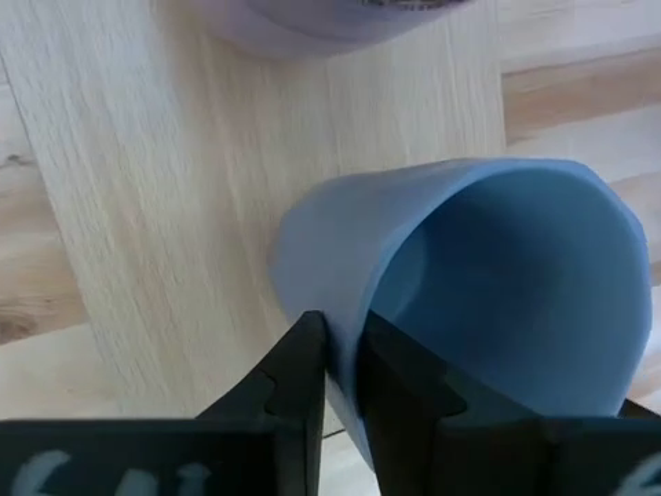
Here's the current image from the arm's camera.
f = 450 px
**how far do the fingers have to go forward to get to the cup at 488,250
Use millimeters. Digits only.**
54

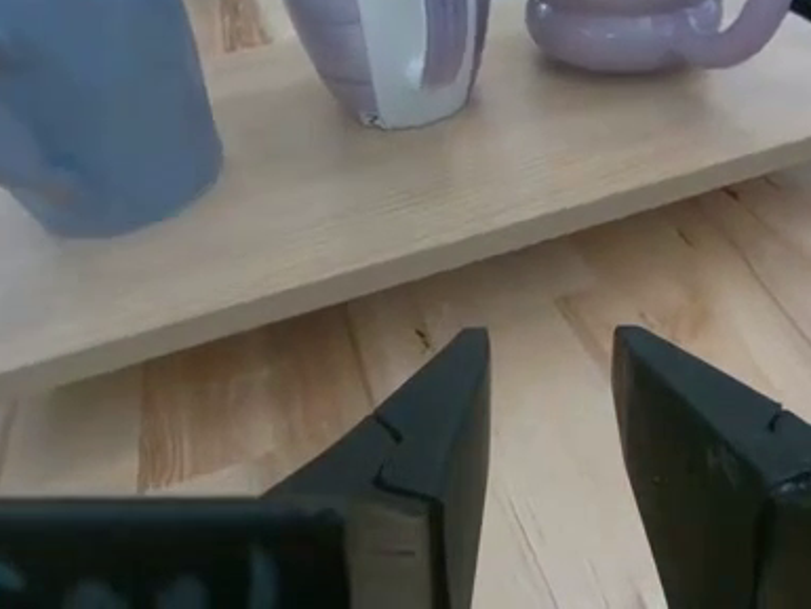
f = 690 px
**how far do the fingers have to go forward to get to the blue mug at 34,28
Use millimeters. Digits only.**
101

